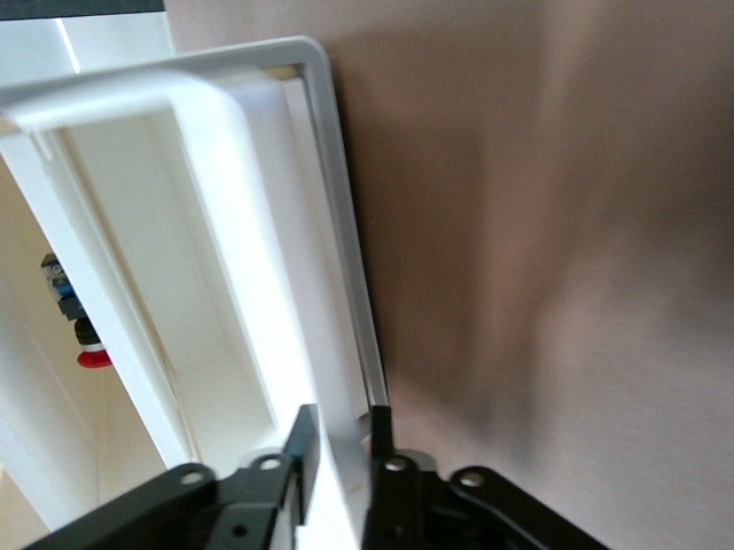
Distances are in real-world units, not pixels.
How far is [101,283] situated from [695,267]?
25.3 centimetres

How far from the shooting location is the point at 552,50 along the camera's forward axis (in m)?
0.136

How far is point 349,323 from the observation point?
1.030 ft

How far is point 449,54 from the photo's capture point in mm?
174

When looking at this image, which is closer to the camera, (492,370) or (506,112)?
(506,112)

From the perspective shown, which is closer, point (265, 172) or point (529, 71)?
point (529, 71)

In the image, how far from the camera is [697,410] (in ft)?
0.437

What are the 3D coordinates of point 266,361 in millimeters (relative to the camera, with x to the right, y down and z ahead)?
(-59, 46, 251)

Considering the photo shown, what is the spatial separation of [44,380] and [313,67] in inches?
10.99

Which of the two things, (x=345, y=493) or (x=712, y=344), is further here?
(x=345, y=493)

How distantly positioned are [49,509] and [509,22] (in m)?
0.340

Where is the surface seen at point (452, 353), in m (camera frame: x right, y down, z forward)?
(0.045, 0.041, 0.245)

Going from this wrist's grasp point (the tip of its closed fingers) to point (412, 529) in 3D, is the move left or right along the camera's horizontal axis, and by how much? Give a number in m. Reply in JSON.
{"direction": "right", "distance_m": 0.019}

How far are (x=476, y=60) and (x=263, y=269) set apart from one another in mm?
122

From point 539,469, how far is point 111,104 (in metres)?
0.261

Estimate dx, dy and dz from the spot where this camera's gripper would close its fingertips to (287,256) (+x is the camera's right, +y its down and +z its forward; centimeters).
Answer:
(-2.6, -7.3, 2.9)

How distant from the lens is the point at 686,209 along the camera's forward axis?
0.118 m

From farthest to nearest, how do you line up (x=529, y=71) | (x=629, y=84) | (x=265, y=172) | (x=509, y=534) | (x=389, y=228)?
(x=389, y=228), (x=265, y=172), (x=529, y=71), (x=629, y=84), (x=509, y=534)

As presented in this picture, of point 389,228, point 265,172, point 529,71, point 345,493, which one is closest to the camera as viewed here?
point 529,71

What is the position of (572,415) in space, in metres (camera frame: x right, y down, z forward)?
(0.082, 0.055, 0.180)

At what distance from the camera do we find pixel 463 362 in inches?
9.40

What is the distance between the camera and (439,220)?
21.6cm

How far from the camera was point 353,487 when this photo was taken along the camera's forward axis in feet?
0.688

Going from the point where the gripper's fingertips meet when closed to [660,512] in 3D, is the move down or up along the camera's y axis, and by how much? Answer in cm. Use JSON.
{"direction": "down", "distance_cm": 2.1}

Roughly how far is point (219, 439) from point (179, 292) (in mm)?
200

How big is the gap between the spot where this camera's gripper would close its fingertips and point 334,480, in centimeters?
5.3

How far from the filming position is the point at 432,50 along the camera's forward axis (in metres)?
0.181
